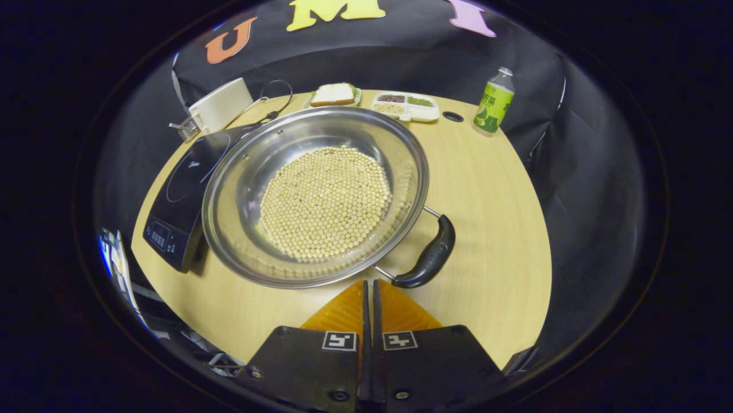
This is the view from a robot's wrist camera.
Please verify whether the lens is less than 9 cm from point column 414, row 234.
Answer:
no
